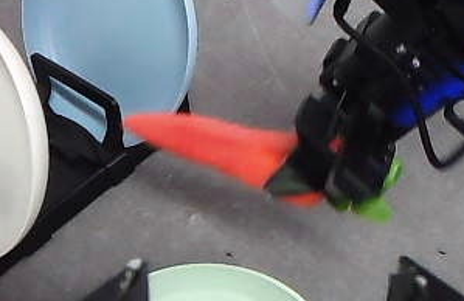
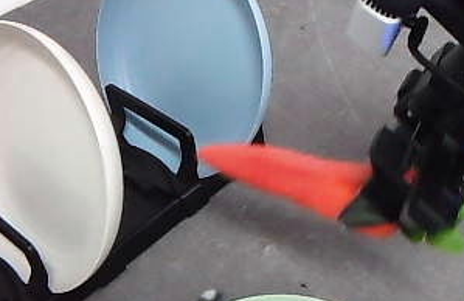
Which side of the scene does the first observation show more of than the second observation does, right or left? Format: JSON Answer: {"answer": "right"}
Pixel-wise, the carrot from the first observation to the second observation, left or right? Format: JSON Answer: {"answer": "right"}
